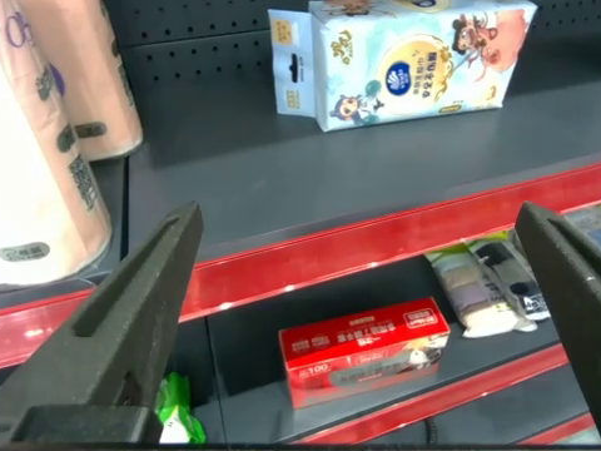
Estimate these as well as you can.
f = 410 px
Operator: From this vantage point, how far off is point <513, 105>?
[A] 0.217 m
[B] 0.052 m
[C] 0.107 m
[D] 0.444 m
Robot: [D]
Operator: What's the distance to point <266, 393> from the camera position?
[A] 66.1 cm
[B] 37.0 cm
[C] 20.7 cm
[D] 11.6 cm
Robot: [A]
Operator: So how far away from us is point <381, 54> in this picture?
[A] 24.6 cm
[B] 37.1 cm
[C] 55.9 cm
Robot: [B]
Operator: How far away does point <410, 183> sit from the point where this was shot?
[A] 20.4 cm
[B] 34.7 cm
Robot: [B]
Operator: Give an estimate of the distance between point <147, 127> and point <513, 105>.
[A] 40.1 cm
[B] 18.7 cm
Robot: [A]
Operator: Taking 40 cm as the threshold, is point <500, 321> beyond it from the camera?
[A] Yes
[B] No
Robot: [A]
